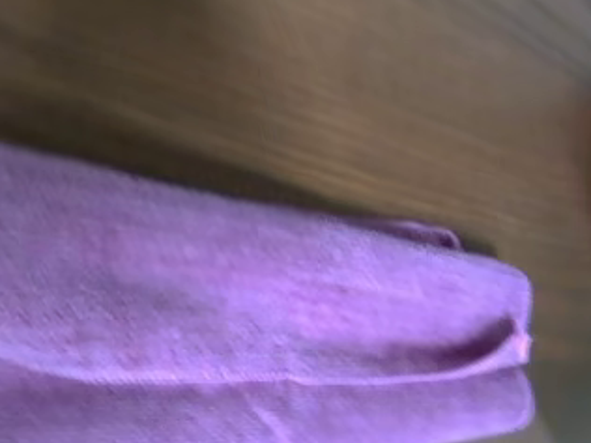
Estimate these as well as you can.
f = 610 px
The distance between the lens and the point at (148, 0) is 0.239 m.
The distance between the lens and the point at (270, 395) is 0.245 m.
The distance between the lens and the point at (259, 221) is 0.231 m.
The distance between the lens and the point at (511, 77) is 0.380 m.
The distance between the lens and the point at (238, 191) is 0.257 m.
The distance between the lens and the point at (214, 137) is 0.252 m.
